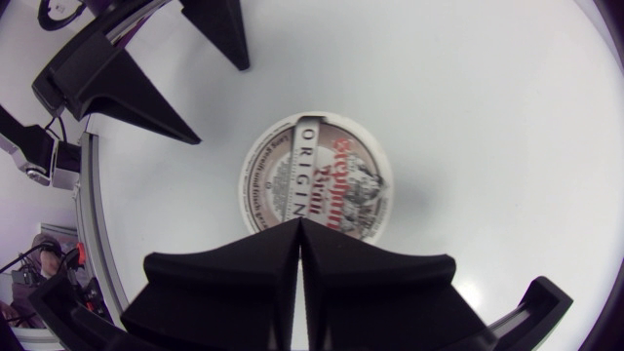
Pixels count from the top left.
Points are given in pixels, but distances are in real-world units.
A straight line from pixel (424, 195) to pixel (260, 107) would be 13 centimetres long.
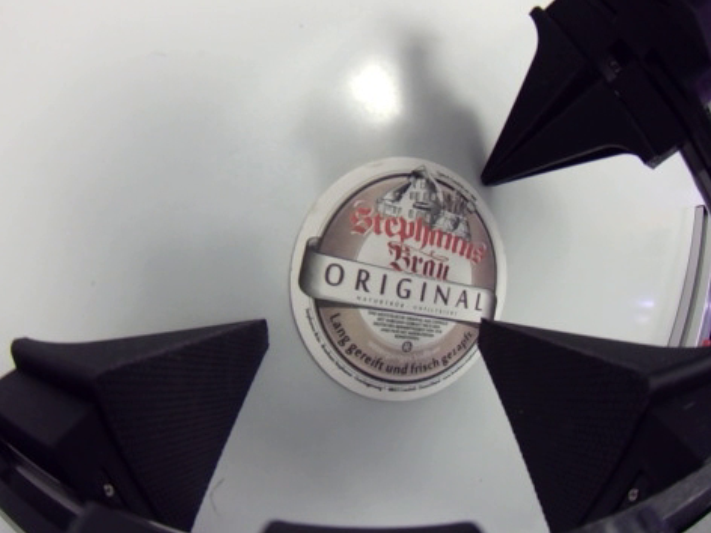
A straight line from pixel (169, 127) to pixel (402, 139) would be 9 centimetres long.
